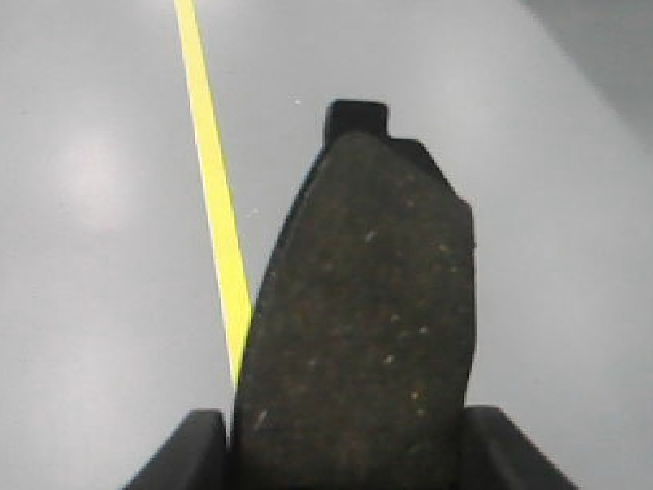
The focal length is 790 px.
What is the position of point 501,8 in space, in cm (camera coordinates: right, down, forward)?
(52.4, -70.5, 237.2)

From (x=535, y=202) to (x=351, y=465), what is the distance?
5.413ft

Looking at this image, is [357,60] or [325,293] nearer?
[325,293]

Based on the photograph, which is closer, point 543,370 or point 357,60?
point 543,370

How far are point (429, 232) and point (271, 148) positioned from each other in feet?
5.914

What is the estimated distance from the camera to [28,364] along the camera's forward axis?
1.472m

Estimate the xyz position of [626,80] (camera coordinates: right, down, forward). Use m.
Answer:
(0.771, -0.421, 2.031)

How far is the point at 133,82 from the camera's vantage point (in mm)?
2200

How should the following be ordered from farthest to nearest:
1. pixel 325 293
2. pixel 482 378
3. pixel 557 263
pixel 557 263
pixel 482 378
pixel 325 293

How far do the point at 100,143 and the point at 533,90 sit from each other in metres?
1.105

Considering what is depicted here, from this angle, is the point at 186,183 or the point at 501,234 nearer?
the point at 501,234

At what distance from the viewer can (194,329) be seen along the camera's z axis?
150.2cm

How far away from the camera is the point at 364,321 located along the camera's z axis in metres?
0.134

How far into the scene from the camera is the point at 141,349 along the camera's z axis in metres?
1.474

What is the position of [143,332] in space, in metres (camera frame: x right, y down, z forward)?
(-0.347, 0.166, 1.505)

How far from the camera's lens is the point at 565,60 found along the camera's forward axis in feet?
6.986

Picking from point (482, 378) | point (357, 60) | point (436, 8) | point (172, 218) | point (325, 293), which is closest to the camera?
point (325, 293)

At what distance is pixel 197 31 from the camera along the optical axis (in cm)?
241.9

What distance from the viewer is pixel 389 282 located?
139mm

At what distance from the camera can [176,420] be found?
53.27 inches

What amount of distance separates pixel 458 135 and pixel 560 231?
1.319 ft

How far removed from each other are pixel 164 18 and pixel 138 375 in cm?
141.6

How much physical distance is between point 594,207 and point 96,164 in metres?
1.156
